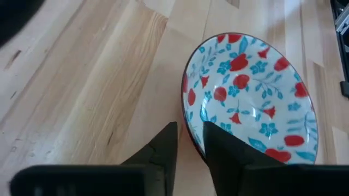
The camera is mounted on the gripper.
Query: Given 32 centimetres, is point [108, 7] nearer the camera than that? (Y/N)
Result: Y.
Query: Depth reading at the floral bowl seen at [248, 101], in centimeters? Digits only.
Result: 17.3
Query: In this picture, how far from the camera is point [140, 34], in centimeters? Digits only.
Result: 17.2
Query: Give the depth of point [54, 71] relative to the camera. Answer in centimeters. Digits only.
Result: 13.3
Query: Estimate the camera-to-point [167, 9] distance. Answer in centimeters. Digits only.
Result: 19.6
